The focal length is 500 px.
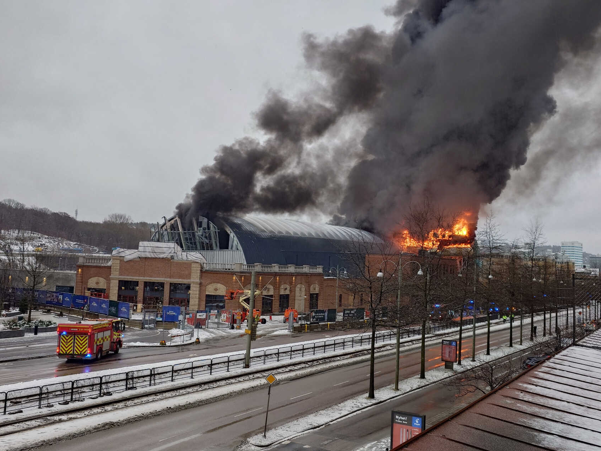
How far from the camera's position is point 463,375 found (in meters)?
26.8

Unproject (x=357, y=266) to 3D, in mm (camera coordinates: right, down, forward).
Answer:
(3345, 2419, 29847)

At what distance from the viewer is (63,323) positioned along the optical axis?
32.9m

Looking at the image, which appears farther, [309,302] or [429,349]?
[309,302]

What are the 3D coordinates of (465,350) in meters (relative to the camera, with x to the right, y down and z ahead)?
(12.30, 9.35, 38.11)

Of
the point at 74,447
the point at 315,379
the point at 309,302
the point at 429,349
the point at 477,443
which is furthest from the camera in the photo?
the point at 309,302

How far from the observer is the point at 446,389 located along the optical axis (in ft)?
83.6

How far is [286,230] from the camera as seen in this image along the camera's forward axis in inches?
2818

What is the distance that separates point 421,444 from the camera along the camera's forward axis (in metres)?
7.92

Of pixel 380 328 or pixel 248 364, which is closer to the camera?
pixel 248 364

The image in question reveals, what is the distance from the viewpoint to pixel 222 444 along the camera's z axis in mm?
16203

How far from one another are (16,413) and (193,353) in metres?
15.7

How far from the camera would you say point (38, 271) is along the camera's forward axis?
51008 mm

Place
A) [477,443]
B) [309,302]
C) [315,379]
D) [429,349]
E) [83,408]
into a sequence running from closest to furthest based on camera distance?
[477,443] → [83,408] → [315,379] → [429,349] → [309,302]

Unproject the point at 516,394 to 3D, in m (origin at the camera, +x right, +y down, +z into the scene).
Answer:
(4.82, 3.76, 11.48)

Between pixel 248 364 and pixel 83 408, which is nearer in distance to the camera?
pixel 83 408

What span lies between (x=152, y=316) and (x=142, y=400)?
1016 inches

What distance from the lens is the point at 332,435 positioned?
1762 centimetres

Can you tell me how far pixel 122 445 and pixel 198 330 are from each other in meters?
29.0

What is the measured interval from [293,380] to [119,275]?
116ft

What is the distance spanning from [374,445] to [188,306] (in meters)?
41.3

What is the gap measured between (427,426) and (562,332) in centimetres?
3306

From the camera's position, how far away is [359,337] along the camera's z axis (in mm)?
41600
